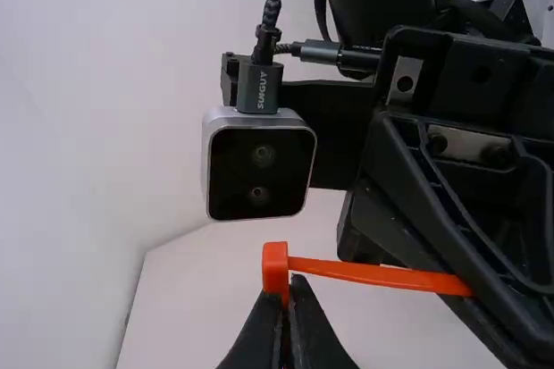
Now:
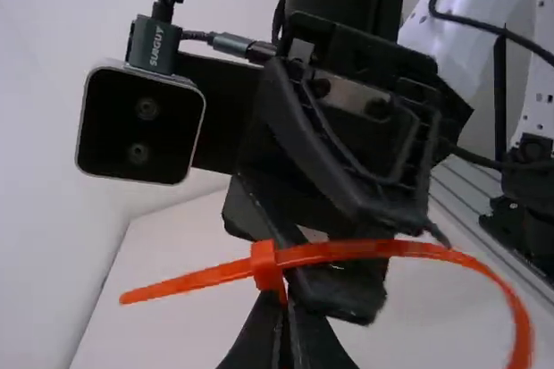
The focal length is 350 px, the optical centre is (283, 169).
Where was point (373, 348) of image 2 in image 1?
[403, 354]
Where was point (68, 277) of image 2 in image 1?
[94, 316]
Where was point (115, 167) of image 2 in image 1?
moved
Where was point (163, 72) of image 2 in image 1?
moved
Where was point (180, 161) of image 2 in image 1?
moved
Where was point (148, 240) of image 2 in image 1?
[167, 270]
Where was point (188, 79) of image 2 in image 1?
moved
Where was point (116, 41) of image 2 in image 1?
[118, 81]
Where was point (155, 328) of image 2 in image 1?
[186, 357]
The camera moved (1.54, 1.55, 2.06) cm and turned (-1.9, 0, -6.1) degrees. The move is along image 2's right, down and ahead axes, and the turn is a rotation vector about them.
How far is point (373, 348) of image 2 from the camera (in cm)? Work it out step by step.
Same point in image 1: (403, 354)
Lens distortion: small
With the camera's turn undone = (403, 354) rotated by (1.9, 0, 6.1) degrees = (382, 351)
Disparity in x = 382 - 373 = 9 px, too small to triangulate
Depth by eye ~ 43.4 cm
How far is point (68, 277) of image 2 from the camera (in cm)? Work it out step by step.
Same point in image 1: (94, 316)
Lens distortion: small
With the camera's turn undone = (94, 316) rotated by (1.9, 0, 6.1) degrees = (83, 282)
Disparity in x = 83 - 68 = 15 px
Pixels from centre = 83 - 283 = -200 px
Depth = (focal length * move right - pixels from centre * move ahead) / disparity = (350 * 1.54 - (-200) * 2.06) / 15 = (539 - (-412)) / 15 = 951 / 15 = 63.4 cm
